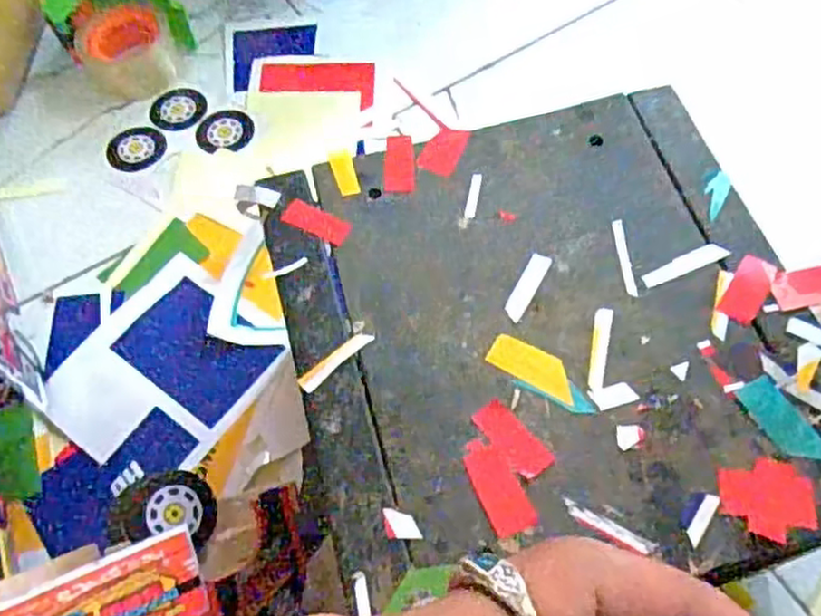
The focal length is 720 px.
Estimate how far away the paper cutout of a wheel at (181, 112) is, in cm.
74.1
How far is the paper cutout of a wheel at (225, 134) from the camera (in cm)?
71.7
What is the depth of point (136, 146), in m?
0.71
